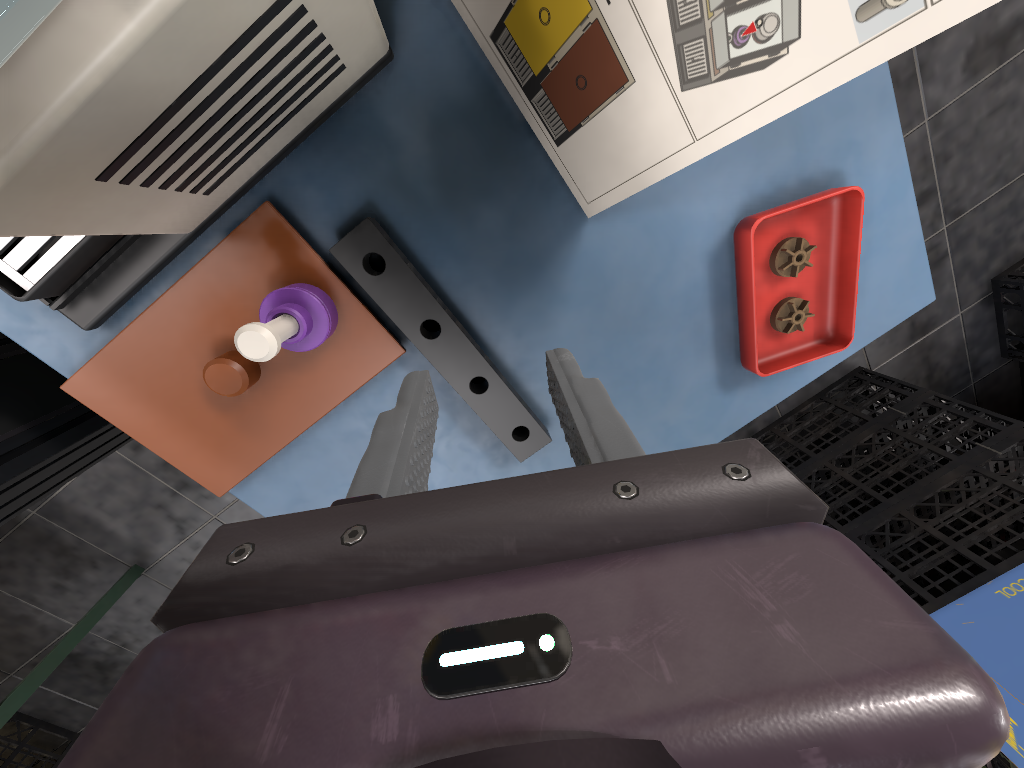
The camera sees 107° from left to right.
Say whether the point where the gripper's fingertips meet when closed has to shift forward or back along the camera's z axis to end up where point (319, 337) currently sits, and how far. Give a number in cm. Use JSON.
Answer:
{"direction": "forward", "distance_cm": 10.6}

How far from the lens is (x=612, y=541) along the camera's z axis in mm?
61

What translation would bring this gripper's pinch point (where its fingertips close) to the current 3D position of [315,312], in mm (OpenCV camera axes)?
(-126, -48, 99)

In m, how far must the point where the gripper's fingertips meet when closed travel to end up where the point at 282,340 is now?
0.149

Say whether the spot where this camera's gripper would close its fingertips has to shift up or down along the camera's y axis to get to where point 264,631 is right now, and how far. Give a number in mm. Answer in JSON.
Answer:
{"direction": "down", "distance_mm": 38}

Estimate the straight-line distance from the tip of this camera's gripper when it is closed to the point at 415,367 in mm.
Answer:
177

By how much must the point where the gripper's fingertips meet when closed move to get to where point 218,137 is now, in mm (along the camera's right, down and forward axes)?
(-135, -119, 23)

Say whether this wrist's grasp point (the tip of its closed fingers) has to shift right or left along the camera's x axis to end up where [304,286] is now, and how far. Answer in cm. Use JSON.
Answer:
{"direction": "left", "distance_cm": 13.6}

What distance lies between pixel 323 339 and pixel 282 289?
4.0 centimetres

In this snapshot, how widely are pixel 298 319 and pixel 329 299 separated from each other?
0.036 m

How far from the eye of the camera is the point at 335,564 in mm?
64

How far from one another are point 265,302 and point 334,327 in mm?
45

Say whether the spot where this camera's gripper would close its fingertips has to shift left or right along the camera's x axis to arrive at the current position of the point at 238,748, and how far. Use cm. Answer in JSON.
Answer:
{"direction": "left", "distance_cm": 2.2}

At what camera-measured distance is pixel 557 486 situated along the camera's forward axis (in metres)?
0.073

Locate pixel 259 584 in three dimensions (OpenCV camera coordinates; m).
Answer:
(-0.042, 0.033, 0.063)

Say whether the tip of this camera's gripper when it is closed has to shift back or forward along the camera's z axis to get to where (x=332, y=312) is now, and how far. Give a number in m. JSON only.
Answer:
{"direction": "forward", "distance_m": 0.112}

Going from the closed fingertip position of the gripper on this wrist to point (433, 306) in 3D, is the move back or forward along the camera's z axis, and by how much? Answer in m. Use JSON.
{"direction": "forward", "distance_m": 0.122}

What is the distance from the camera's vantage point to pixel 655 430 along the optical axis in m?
0.383

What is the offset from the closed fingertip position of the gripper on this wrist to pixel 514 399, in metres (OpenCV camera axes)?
(0.011, 0.015, 0.160)

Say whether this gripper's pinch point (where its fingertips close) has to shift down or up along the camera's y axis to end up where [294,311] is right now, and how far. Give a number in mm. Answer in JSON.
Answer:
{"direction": "up", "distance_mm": 45}
